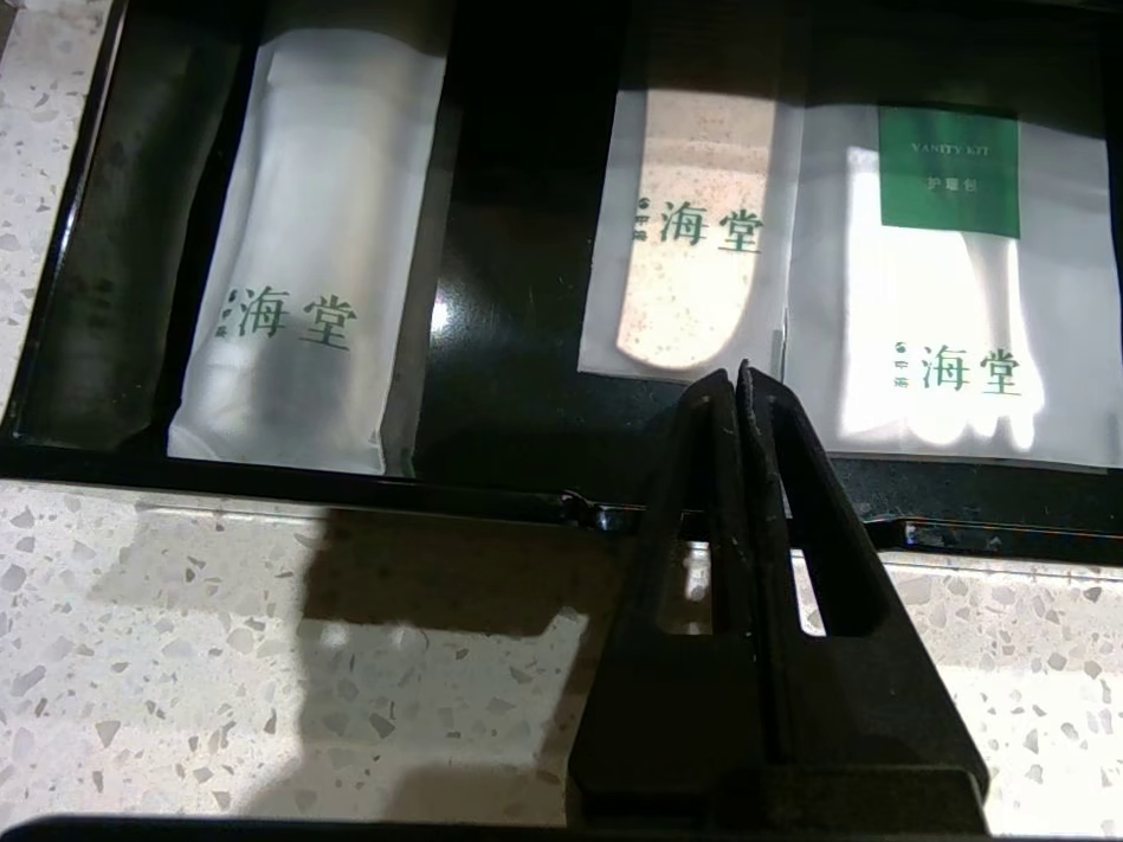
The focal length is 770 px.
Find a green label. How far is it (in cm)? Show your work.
Pixel: (947, 146)
Endpoints: (881, 170), (1017, 174)
Span in pixels = sqrt((1017 - 881)^2 + (174 - 170)^2) = 136 px
True span: about 2.8 cm
Distance from the camera = focal length * true span / span in pixels = 770 * 2.8 / 136 = 15.9 cm
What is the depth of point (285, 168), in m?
0.138
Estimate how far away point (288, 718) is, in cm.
14.4
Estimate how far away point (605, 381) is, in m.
0.149
